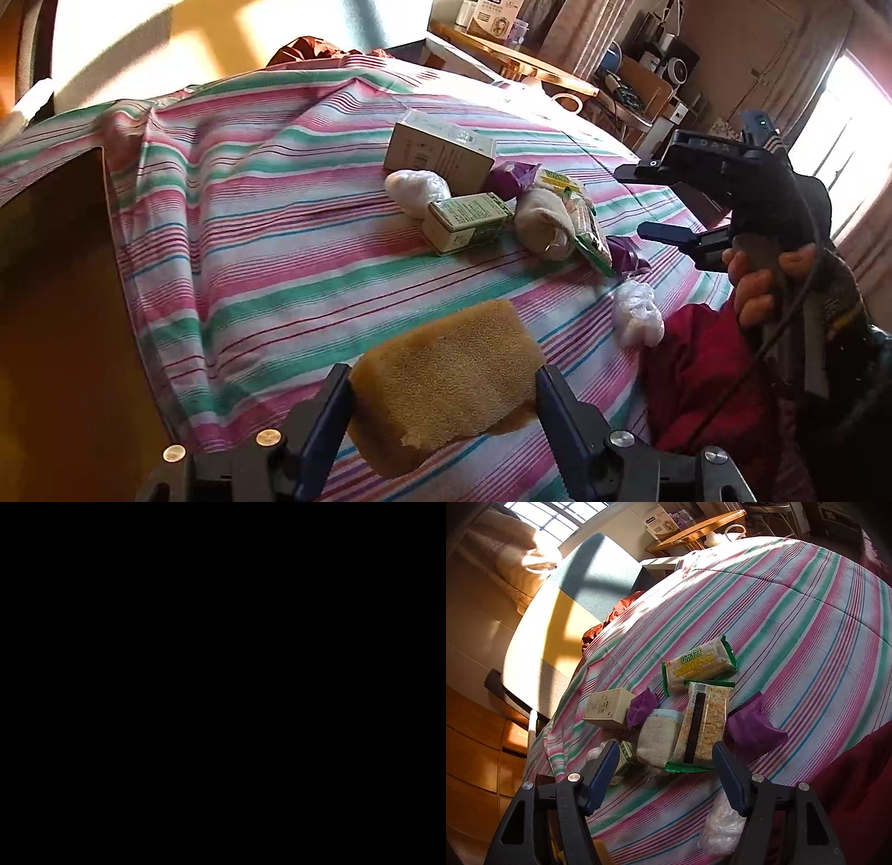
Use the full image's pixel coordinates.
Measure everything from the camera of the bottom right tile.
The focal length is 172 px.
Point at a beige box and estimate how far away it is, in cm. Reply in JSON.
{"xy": [607, 707], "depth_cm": 24.6}
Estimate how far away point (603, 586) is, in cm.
70.6
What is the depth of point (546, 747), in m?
0.426
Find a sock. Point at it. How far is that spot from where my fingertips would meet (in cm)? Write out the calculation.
Where the fingertips would meet: at (666, 744), depth ≈ 12.9 cm
Sock: at (658, 742), depth ≈ 18.2 cm
Forward = object depth - fingertip depth = 18.2 - 12.9 = 5.3 cm
Right of the fingertips ≈ -0.9 cm
Down from the fingertips ≈ 1.3 cm
Distance = sqrt(forward^2 + right^2 + down^2) = sqrt(5.3^2 + (-0.9)^2 + 1.3^2) = 5.5 cm
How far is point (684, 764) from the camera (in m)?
0.165
